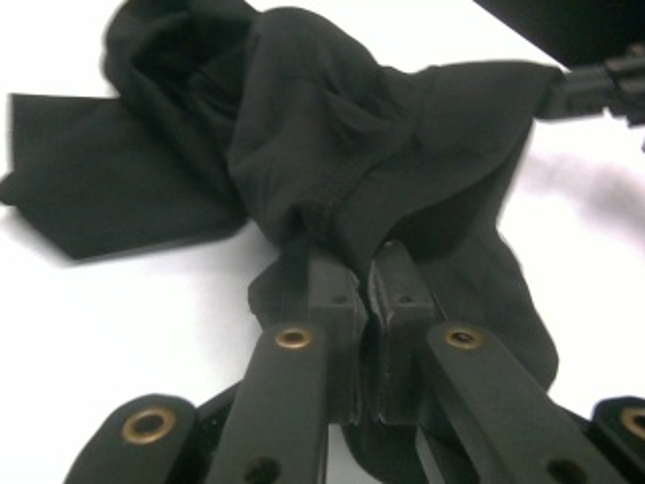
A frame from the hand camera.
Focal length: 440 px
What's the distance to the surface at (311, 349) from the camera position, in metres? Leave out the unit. 0.069
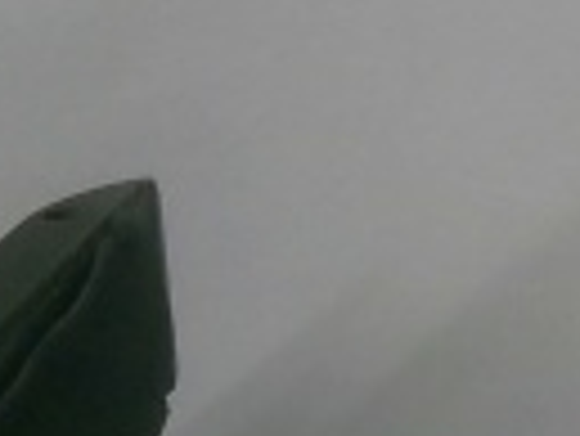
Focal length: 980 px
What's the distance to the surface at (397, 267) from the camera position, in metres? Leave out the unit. 0.141
